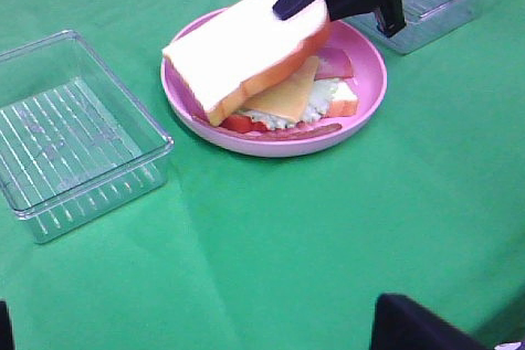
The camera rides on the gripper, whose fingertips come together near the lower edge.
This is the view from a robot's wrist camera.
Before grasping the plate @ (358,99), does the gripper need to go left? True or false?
False.
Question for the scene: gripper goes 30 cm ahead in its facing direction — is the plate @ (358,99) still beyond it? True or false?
True.
